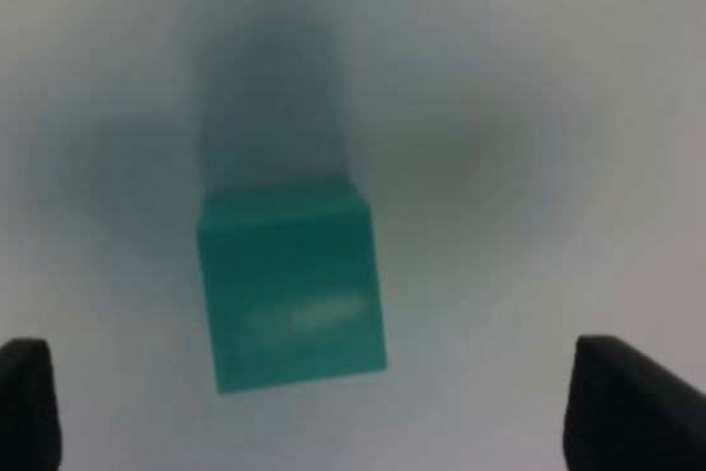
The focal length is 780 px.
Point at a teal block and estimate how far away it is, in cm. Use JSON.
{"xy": [285, 252], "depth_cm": 18.7}
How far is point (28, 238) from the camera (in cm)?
22.7
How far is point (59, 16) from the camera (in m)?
0.22
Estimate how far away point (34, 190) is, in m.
0.23
